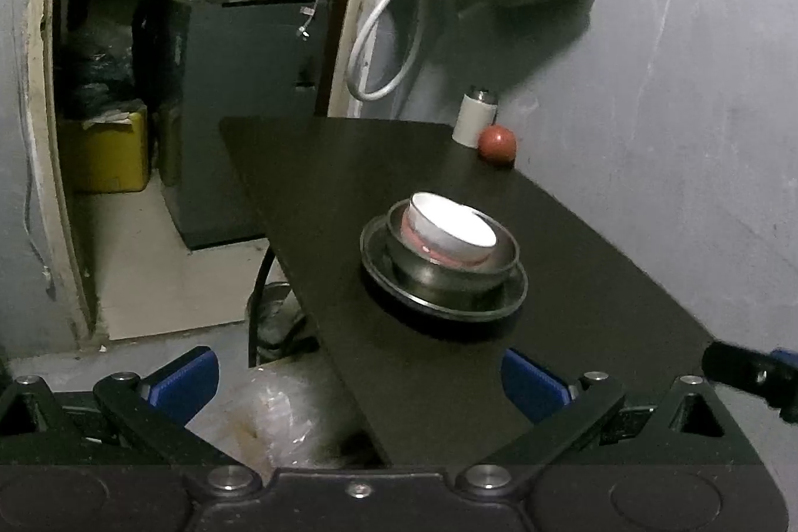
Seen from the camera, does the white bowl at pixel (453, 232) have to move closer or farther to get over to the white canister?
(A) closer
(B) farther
B
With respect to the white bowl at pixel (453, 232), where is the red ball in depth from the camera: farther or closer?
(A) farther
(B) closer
A
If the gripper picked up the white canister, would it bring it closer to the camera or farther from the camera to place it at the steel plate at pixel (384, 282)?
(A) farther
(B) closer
B
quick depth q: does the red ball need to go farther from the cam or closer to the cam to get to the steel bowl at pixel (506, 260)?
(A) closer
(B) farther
A
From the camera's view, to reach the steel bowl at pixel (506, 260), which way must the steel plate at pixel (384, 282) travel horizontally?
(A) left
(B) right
B
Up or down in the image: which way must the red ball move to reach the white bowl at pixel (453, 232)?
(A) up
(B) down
B
